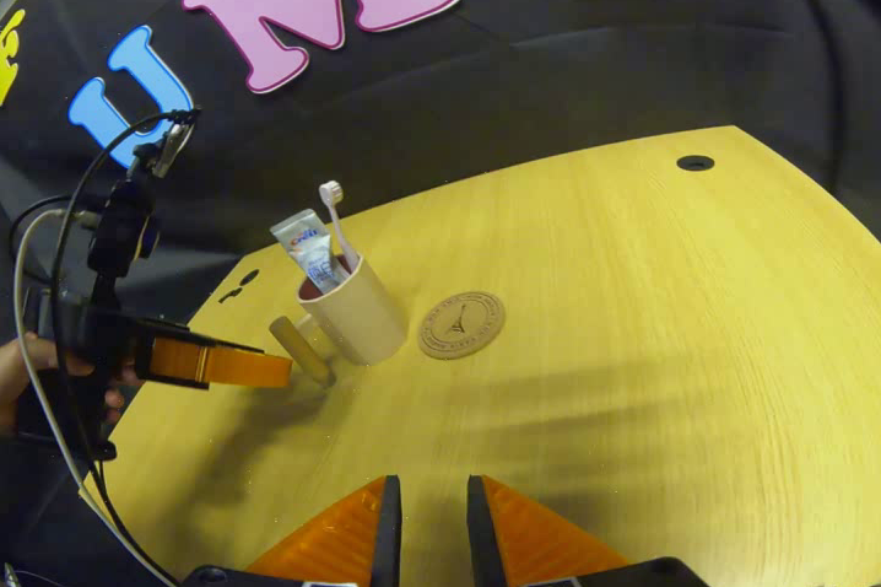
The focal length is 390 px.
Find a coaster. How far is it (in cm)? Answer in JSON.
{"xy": [463, 323], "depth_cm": 37.9}
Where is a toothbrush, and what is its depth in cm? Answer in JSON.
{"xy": [331, 190], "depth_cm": 32.3}
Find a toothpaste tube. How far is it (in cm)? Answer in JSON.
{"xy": [298, 231], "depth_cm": 35.7}
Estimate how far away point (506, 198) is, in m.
0.549
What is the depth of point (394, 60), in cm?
46.9
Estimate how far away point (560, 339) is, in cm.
30.7
